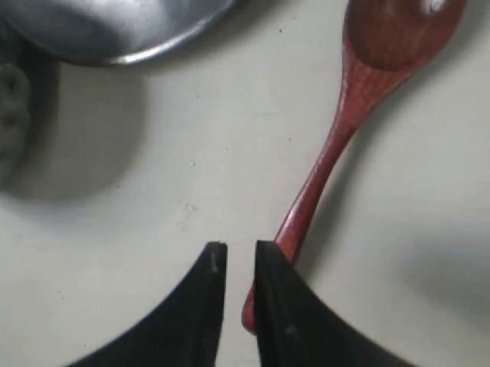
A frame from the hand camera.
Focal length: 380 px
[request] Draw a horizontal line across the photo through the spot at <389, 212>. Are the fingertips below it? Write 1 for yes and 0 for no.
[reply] 1
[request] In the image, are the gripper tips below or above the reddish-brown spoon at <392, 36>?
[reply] below
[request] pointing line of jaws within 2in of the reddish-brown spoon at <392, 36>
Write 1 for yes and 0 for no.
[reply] 0
